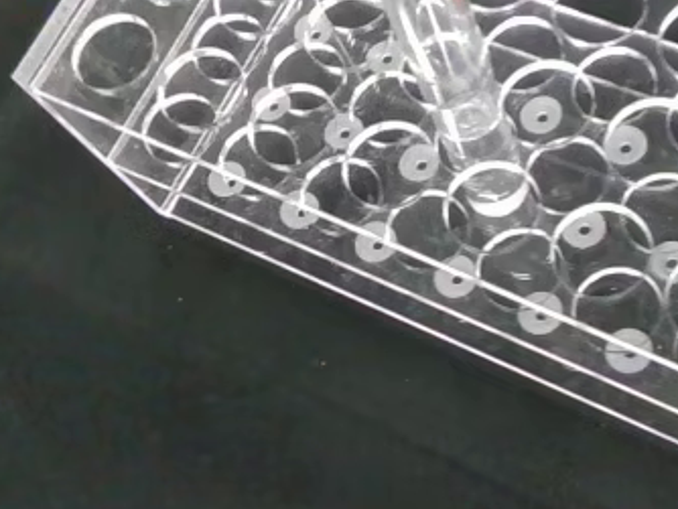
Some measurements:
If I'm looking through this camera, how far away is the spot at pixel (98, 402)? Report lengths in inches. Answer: That's 13.0 in.
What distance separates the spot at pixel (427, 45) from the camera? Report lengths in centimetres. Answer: About 24.4 cm.
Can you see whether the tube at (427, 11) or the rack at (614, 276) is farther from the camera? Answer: The rack is deeper.
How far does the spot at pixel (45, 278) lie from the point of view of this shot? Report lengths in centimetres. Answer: I'd say 34.9 cm.
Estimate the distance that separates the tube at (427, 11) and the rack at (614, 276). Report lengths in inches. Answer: Best guess: 3.8 in.
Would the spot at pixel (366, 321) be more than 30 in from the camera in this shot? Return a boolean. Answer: False
